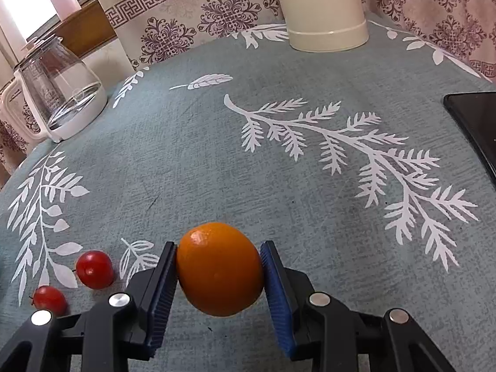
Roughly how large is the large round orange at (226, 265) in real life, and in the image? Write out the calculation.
Real span ≈ 3.5 cm
Opposite edges: (180, 284), (258, 253)
Apparent span = √((258 − 180)² + (284 − 253)²) = 84 px
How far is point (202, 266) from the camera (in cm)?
10.2
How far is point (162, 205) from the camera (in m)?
0.221
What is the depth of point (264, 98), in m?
0.274
